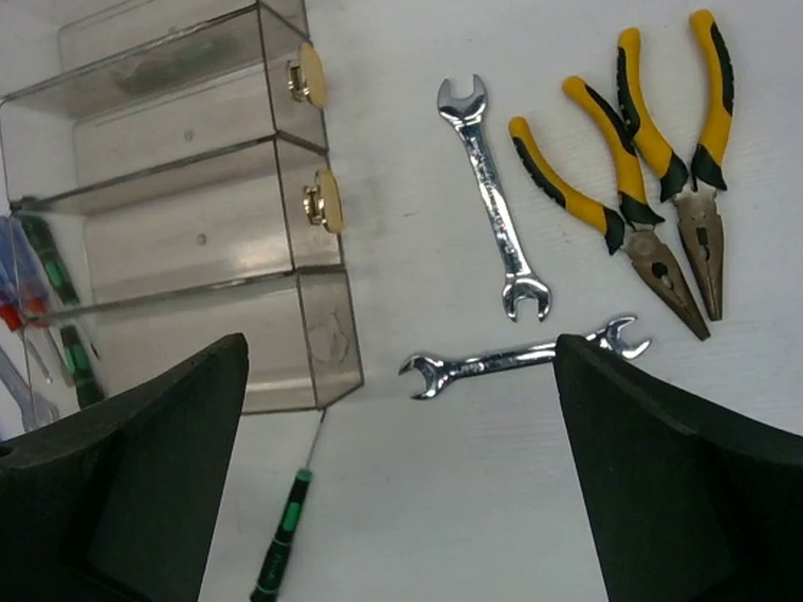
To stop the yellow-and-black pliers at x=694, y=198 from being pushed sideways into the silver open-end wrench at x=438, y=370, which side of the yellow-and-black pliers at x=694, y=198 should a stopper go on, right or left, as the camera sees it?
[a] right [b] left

b

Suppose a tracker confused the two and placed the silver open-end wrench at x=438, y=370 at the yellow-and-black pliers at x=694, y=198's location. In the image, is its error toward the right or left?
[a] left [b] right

b

